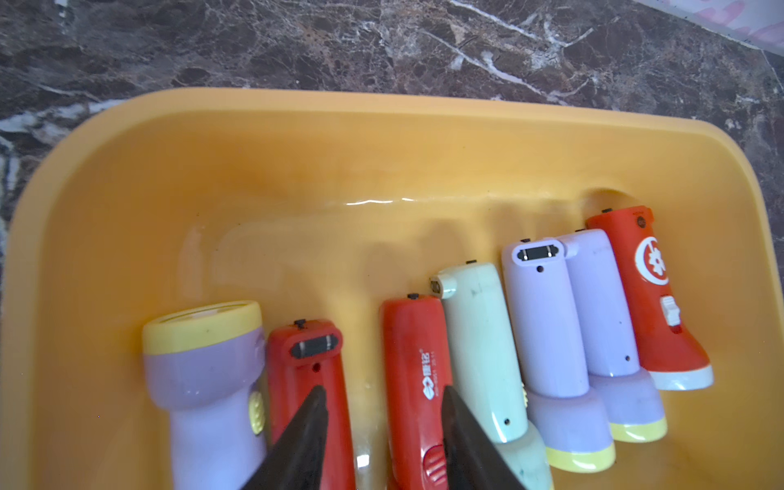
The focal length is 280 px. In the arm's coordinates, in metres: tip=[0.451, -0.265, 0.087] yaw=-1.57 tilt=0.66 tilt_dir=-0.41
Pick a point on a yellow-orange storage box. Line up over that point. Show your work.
Yellow-orange storage box: pixel (382, 102)
Spot straight below the gripper: (349, 350)
Error right in the image ≈ 0.000 m
Error up in the image ≈ 0.102 m
Image right, in the arm's axes = (cos(yaw), sin(yaw)) = (cos(-1.57), sin(-1.57)) = (0.001, -1.000)
Image up, in the arm's axes = (-sin(yaw), cos(yaw)) = (1.000, 0.001)
Move = error right * image right + error up * image up = 0.000 * (0.001, -1.000) + 0.102 * (1.000, 0.001) = (0.102, 0.000) m
New position = tip + move = (0.451, -0.265) + (0.102, 0.000) = (0.553, -0.265) m
Length of the move = sqrt(0.102^2 + 0.000^2) = 0.102 m
Lined up already (within 0.02 m)? 0.102 >= 0.02, so no
